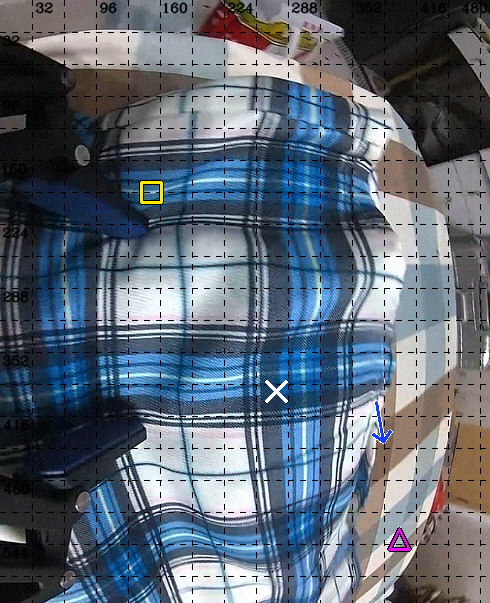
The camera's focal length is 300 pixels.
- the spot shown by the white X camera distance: 0.112m.
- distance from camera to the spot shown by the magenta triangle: 0.271m.
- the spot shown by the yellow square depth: 0.106m.
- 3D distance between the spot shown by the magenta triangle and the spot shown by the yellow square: 0.489m.
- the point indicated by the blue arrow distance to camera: 0.229m.
